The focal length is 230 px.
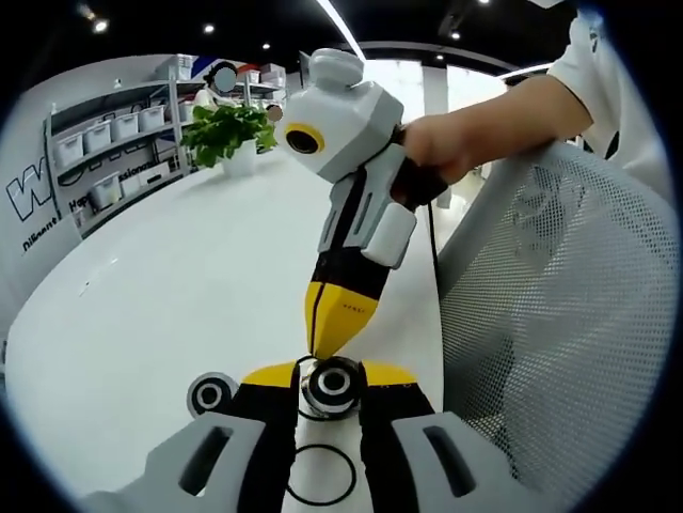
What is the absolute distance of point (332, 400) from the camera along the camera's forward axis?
11.6 centimetres

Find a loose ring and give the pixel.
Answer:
[333,384]

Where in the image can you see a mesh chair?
[534,321]

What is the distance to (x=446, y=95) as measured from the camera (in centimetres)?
384.2

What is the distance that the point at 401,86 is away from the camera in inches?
156.69

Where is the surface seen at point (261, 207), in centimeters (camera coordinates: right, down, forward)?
(-15.5, -10.7, 43.2)

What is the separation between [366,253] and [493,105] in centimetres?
19.2

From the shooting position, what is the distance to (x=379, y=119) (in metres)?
0.112

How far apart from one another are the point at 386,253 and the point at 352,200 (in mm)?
62

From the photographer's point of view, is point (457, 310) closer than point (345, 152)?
No

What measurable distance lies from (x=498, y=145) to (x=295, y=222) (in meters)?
0.307

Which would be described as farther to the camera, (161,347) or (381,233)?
(161,347)

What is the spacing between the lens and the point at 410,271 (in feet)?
0.793

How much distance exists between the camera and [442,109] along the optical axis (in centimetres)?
405.2

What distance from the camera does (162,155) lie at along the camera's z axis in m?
1.896

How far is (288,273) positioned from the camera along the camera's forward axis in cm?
25.0

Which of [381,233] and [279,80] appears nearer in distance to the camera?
[381,233]

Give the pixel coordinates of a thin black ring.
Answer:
(303,395)

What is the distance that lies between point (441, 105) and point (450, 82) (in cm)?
73.0

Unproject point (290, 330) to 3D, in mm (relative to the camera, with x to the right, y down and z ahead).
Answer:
(-41, 60, 184)
